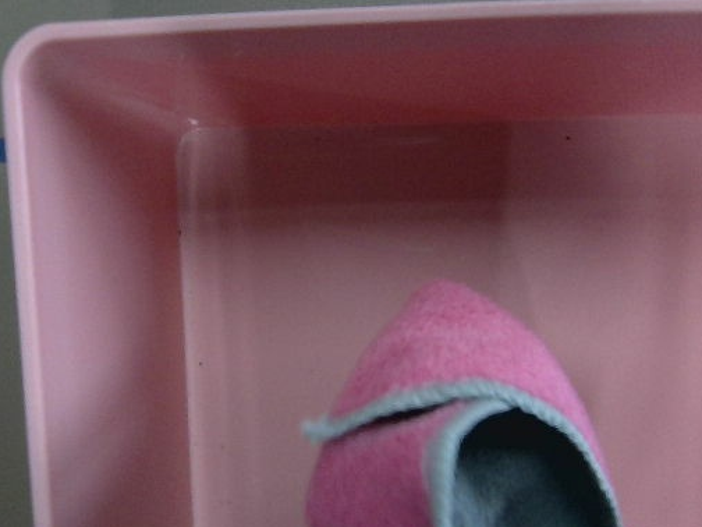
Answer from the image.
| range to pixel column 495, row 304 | 25.1 centimetres |
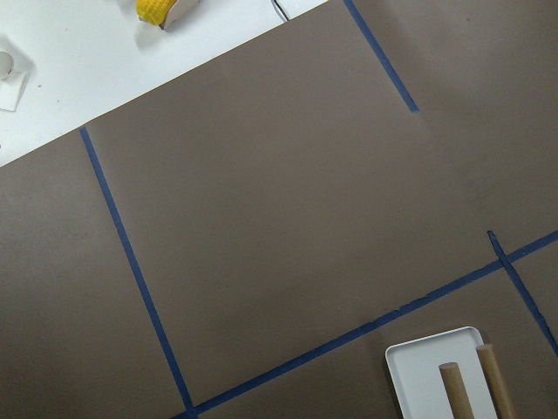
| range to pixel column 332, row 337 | 47.0 centimetres |
